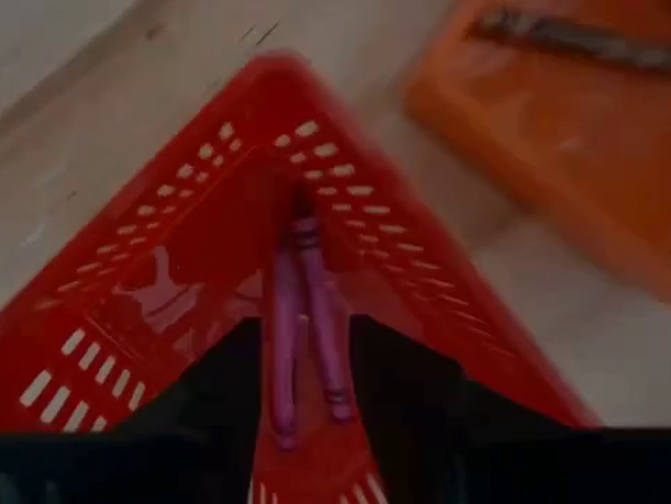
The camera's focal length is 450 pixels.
How far ahead, along the approach direction, is the red basket located at (120, 300) from the gripper fingers? A rough figure will do. 2 inches
Based on this wrist cam shot, is the red basket located at (120, 300) left of where the TCP is now? Return a boolean. True
